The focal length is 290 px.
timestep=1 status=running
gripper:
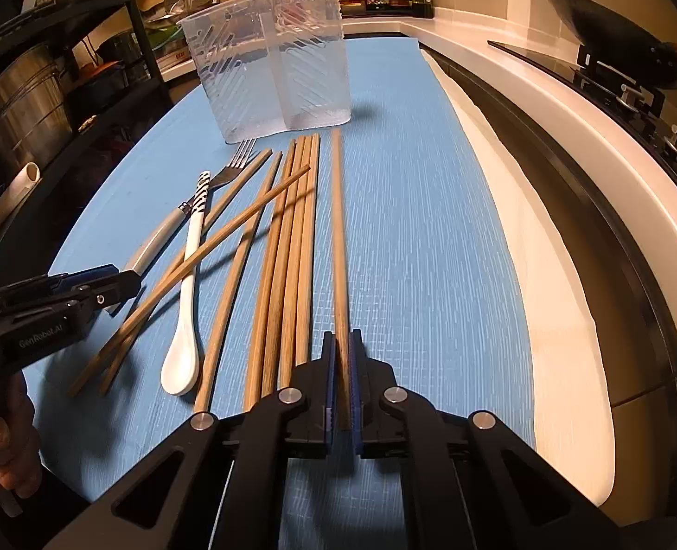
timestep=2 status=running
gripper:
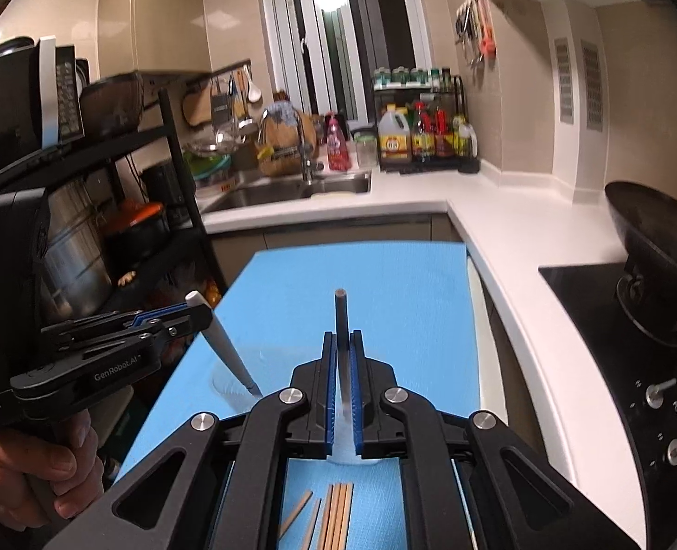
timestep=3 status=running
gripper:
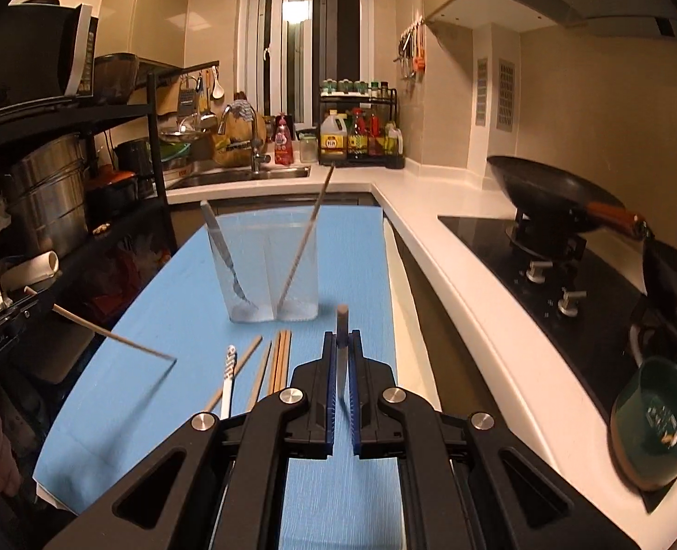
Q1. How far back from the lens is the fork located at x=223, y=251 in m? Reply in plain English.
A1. Depth: 0.364 metres.

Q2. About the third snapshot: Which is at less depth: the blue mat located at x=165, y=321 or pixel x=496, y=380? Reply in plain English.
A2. Pixel x=496, y=380 sits closer.

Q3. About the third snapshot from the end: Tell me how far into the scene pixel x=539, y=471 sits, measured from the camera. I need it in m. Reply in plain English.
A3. The depth is 0.041 metres.

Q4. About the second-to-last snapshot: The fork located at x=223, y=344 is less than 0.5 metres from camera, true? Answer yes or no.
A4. yes

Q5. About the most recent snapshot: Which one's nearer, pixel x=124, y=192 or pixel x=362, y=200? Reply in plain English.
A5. pixel x=124, y=192

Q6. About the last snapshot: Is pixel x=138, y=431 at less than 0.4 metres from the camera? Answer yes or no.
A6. yes

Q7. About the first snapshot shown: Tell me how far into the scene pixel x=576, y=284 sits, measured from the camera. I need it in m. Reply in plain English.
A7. About 0.128 metres from the camera.

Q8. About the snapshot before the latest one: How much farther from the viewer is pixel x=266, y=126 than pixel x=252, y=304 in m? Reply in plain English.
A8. Looks like 0.441 metres.

